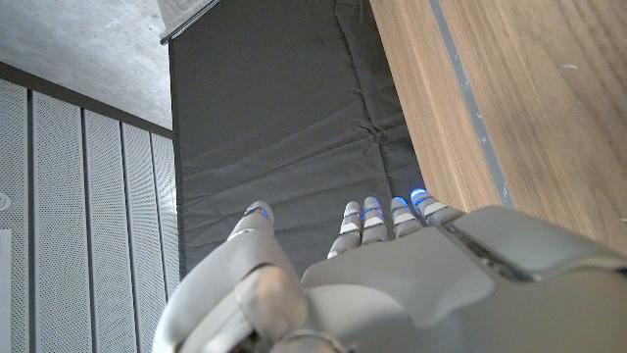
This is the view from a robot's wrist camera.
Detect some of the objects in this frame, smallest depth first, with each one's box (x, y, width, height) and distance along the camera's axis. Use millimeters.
brown wooden panel: [371, 0, 129, 211], 309 mm
black fabric curtain: [169, 0, 254, 274], 717 mm
gray perforated panel: [85, 111, 51, 241], 1119 mm
gray perforated panel: [122, 125, 44, 227], 1454 mm
gray perforated panel: [152, 134, 28, 162], 1690 mm

